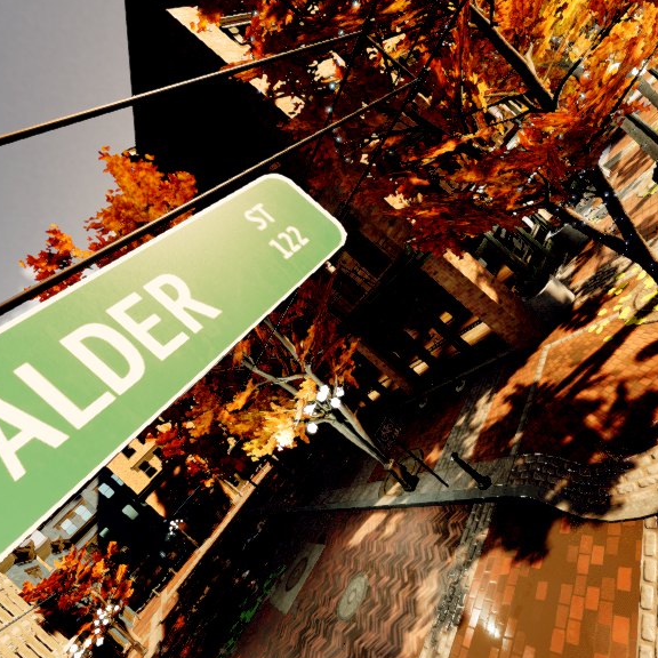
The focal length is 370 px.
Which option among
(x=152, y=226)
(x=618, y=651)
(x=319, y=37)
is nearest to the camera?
(x=152, y=226)

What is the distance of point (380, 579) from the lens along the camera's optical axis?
26.2 feet

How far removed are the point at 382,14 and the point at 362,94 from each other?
125 cm

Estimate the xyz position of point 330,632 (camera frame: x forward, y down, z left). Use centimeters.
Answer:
(815, 664, -4)

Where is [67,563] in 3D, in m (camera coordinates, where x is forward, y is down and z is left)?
(25.01, 15.72, 17.52)

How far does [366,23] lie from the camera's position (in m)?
2.64

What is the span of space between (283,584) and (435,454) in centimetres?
717

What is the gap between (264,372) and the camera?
10364 mm

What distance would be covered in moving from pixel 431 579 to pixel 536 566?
2244mm

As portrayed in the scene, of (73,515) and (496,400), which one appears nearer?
(496,400)

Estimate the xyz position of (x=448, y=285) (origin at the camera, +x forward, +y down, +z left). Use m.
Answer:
(9.89, -1.21, -3.24)

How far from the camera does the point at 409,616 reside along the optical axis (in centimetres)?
652

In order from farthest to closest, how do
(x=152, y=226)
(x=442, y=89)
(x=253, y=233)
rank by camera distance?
(x=442, y=89)
(x=253, y=233)
(x=152, y=226)

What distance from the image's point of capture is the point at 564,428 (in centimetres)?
642

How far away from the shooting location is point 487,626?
514cm

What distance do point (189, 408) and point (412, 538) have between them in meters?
12.2

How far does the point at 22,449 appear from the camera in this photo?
0.93 meters

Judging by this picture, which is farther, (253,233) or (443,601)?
(443,601)

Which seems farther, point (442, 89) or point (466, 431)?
point (466, 431)

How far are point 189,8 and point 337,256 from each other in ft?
25.8

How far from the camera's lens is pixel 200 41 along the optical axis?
948 cm

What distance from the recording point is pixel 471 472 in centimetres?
702

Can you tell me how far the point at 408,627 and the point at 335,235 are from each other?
7.38 meters
